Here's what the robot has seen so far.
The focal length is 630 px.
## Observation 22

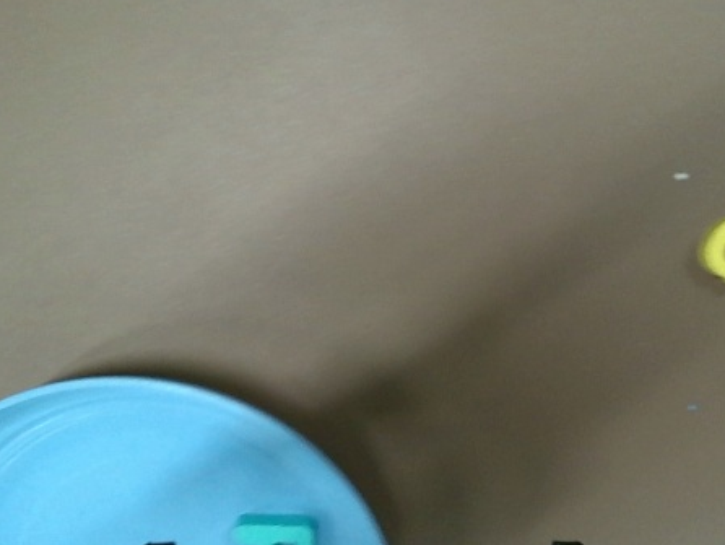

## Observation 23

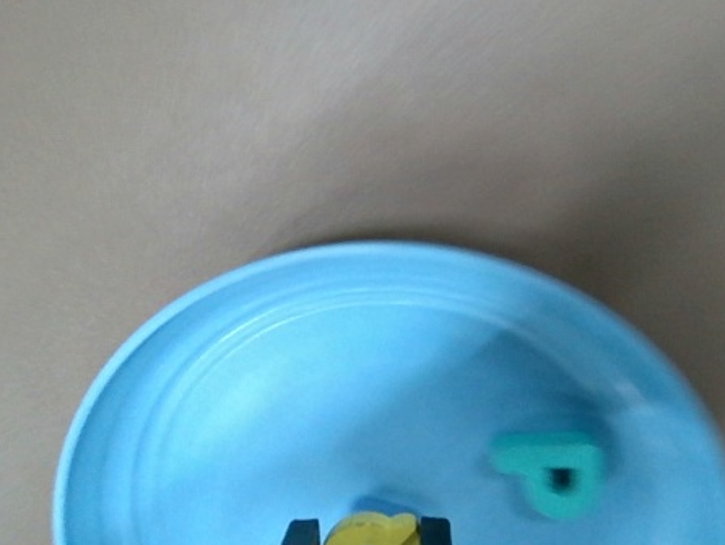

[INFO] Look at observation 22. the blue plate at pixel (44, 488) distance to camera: 9.9in
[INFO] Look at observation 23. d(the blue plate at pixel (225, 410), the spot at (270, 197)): 2.6in
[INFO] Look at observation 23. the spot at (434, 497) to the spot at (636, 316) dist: 3.2in
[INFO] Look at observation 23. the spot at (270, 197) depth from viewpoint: 7.2in
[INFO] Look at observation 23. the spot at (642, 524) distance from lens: 7.0in
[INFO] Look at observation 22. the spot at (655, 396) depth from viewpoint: 9.9in
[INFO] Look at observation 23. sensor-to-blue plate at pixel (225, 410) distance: 7.5in
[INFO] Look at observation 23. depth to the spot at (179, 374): 7.3in
